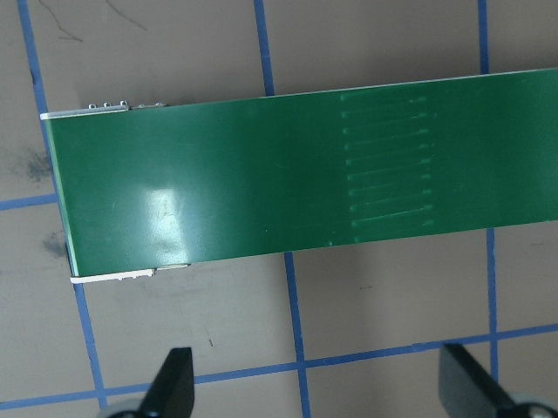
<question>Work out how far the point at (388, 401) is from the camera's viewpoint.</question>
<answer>50.4 cm</answer>
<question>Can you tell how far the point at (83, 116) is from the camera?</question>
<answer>36.5 cm</answer>
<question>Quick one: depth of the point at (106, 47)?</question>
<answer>42.3 cm</answer>
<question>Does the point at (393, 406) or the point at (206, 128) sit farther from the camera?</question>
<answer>The point at (393, 406)</answer>
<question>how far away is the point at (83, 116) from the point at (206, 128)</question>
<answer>11.0 cm</answer>
